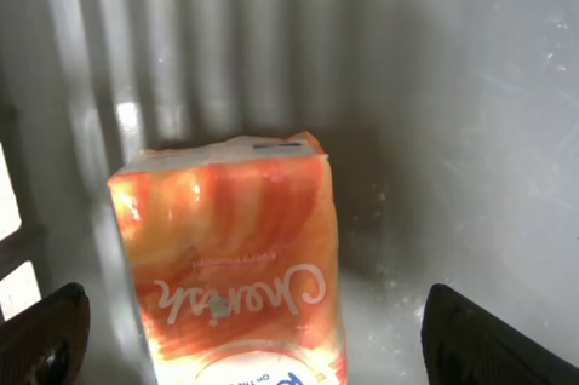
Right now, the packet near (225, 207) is 2.7 centimetres from the gripper tips.
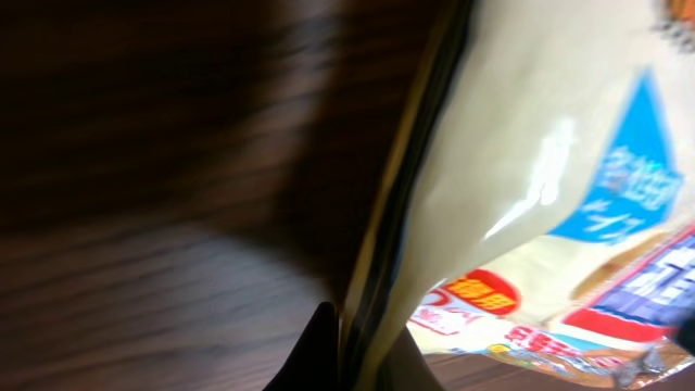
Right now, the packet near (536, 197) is 6.1 centimetres from the gripper tips.
